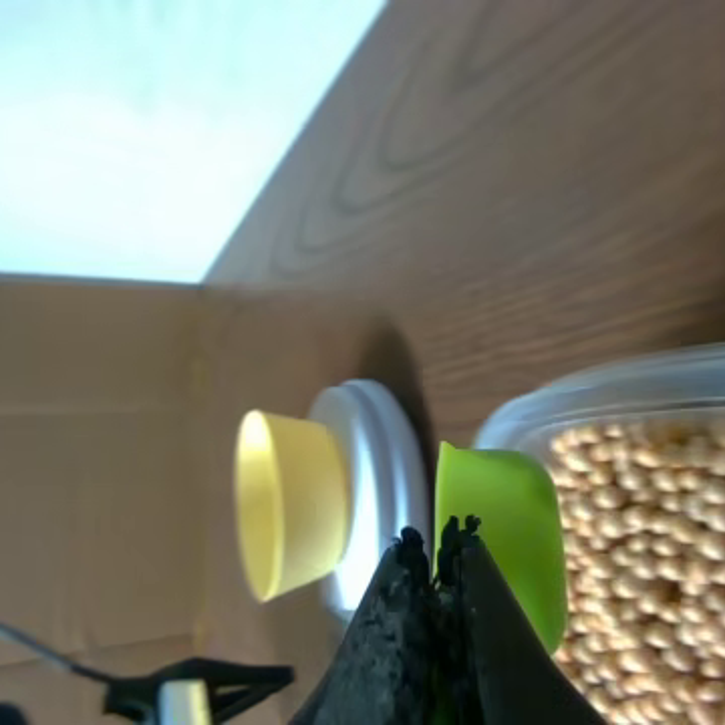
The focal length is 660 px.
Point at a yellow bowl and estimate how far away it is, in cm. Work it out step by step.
Location: (291, 466)
Endpoints: (293, 419), (293, 589)
Span in pixels = 589 - 419 = 170 px
Actual span ≈ 10.0 cm
Depth = focal length · actual span / span in pixels = 660 · 10.0 / 170 = 38.8 cm
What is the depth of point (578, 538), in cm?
18.8
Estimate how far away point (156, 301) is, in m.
1.130
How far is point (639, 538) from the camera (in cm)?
17.2
